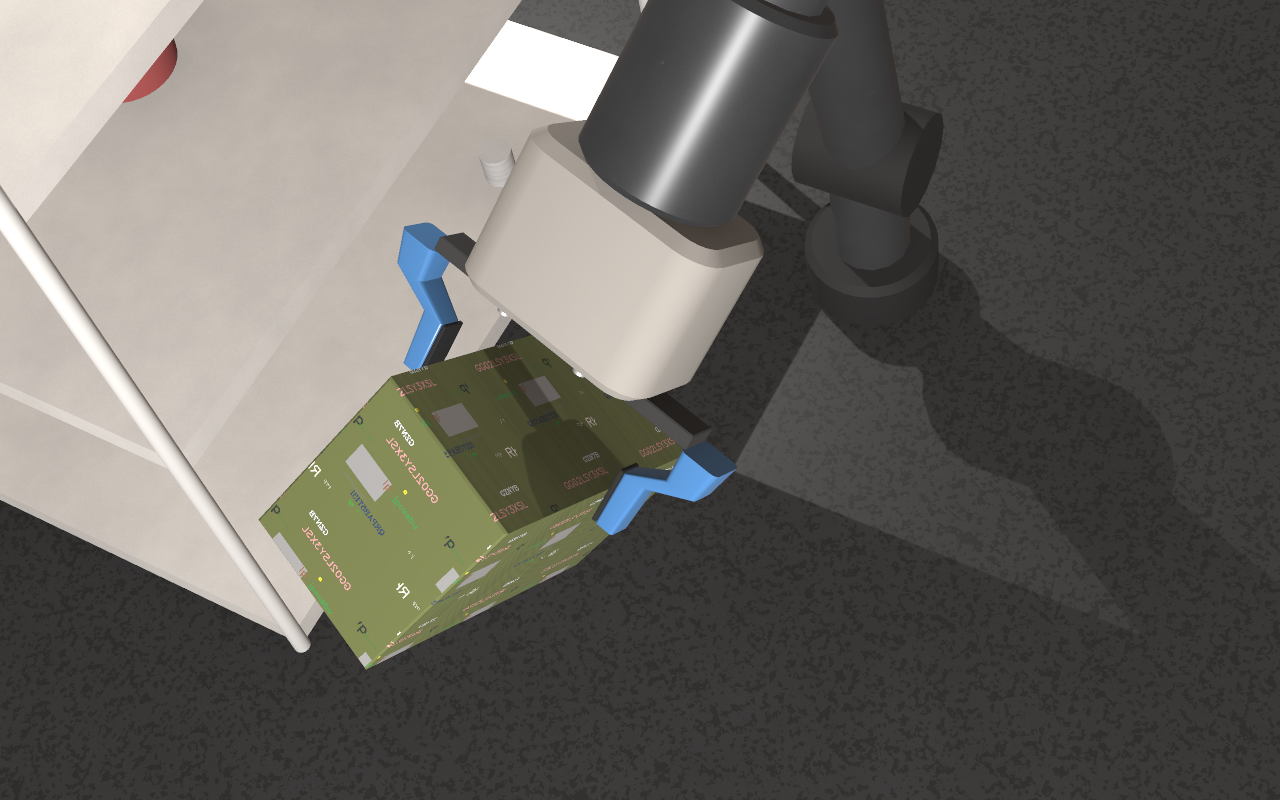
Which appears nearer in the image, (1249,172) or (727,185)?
(727,185)

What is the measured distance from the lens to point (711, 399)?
100.9 cm

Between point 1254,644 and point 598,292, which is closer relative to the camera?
point 598,292

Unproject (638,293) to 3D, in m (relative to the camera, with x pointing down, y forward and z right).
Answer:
(-0.034, 0.597, 0.000)

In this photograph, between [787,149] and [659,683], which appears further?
[787,149]

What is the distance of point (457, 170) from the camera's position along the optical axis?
1093mm

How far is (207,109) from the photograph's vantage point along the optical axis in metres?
0.901

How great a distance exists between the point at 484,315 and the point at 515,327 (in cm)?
2.0

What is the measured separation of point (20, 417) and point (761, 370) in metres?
0.407

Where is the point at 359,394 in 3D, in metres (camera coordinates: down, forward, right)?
(-0.003, 1.022, -0.151)

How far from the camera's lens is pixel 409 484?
0.604m

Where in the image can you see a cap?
(496, 160)

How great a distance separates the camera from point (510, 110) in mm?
1111

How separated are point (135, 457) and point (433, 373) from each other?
1.487 feet

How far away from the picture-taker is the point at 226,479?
1.005m

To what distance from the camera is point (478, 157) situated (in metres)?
1.096

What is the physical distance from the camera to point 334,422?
3.330 ft

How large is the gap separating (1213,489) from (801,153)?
0.265 meters
